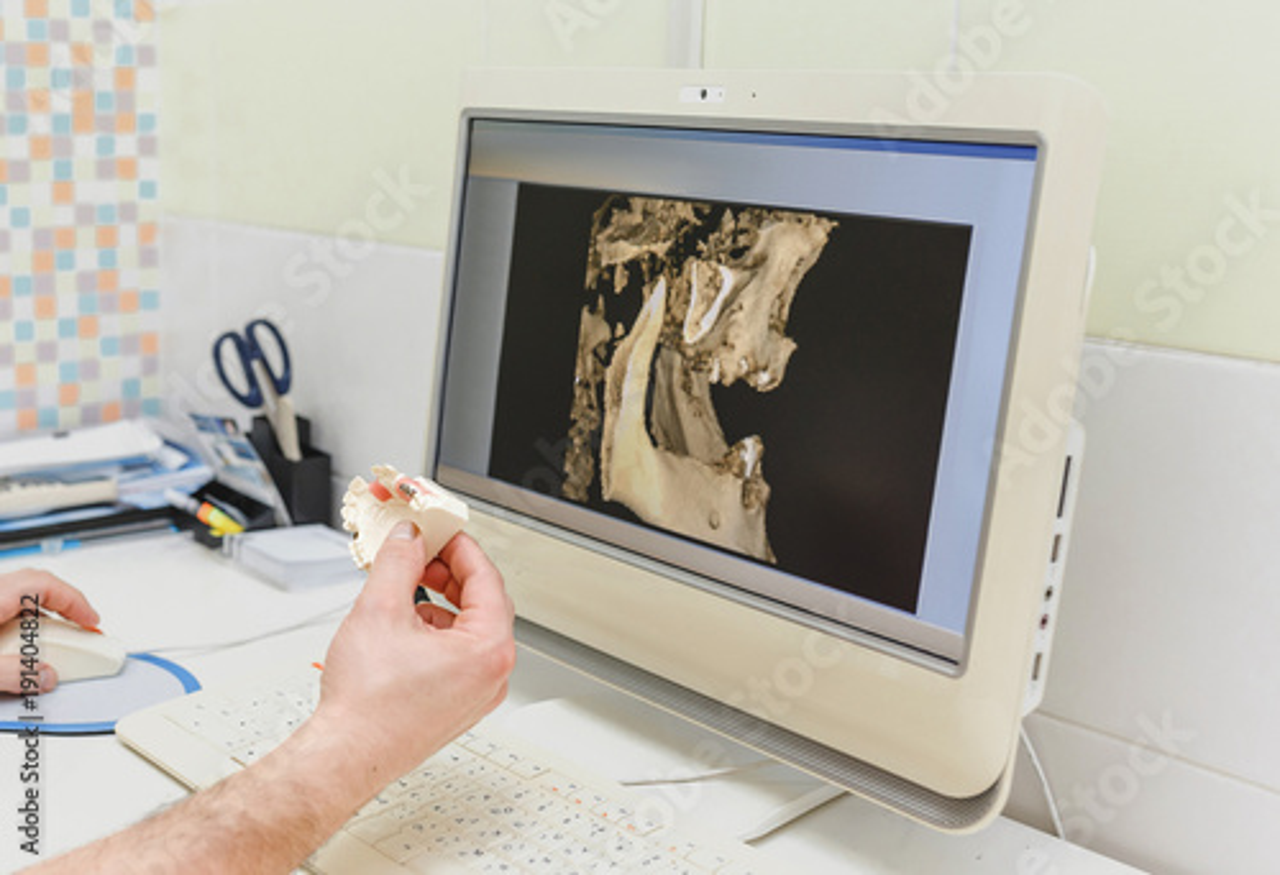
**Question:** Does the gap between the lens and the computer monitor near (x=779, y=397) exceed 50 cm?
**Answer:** Yes.

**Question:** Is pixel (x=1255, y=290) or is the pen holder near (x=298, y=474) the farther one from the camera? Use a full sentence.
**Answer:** In this photo, of pixel (x=1255, y=290) and the pen holder near (x=298, y=474), the more distant one is the pen holder near (x=298, y=474).

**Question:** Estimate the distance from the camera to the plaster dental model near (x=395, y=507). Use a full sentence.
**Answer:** The camera depth at the plaster dental model near (x=395, y=507) is 99.5 cm.

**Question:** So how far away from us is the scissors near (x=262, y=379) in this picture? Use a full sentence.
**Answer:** The scissors near (x=262, y=379) appear at a camera distance of 150.0 cm.

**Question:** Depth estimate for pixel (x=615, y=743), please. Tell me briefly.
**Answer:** The depth of pixel (x=615, y=743) is 110.7 cm.

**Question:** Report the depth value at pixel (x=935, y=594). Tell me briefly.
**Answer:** The camera depth at pixel (x=935, y=594) is 95.0 cm.

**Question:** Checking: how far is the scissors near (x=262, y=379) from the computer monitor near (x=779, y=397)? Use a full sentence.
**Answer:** The 3D distance between the scissors near (x=262, y=379) and the computer monitor near (x=779, y=397) comes to 61.5 cm.

